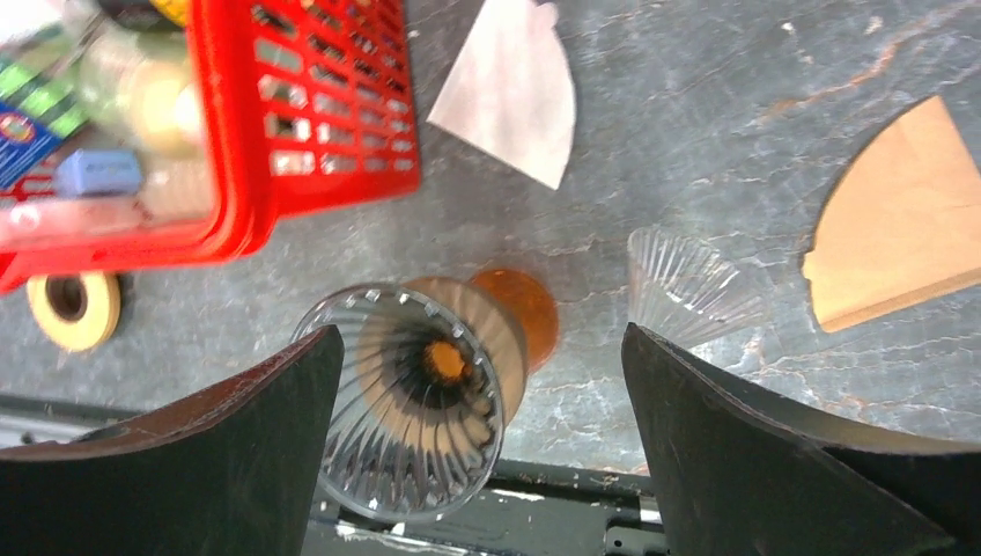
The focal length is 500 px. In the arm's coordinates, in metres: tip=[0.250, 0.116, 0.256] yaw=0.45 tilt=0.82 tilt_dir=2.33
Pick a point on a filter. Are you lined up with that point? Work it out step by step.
Filter: pixel (696, 300)
Spot straight below the gripper: (584, 266)
Gap right in the image ≈ 0.082 m
Gap up in the image ≈ -0.023 m
Image right, in the arm's axes = (cos(yaw), sin(yaw)) = (cos(0.45), sin(0.45)) = (0.900, 0.435)
Image up, in the arm's axes = (-sin(yaw), cos(yaw)) = (-0.435, 0.900)
Move = gap right × image right + gap up × image up = 0.082 × (0.900, 0.435) + (-0.023) × (-0.435, 0.900) = (0.084, 0.015) m
Target = tip + move = (0.250, 0.116) + (0.084, 0.015) = (0.334, 0.131) m
Length of the move = √(0.084² + 0.015²) = 0.085 m
Lined up (within 0.02 m)? 0.085 ≥ 0.02, so no
